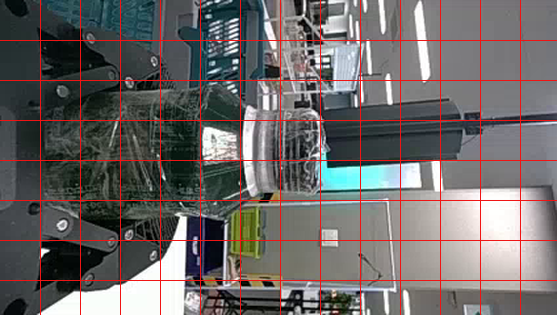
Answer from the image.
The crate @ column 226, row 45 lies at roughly 0.65 m from the camera.
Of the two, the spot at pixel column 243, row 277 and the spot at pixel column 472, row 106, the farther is the spot at pixel column 472, row 106.
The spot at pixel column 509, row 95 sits 2.36 m from the camera.
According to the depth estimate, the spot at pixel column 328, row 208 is 2.19 m from the camera.
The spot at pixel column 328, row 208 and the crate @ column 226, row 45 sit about 1.75 m from each other.
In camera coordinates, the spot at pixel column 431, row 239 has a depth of 2.02 m.
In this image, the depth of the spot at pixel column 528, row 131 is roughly 2.15 m.
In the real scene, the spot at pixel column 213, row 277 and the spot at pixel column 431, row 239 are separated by 1.62 m, point to point.
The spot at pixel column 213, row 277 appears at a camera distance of 2.13 m.
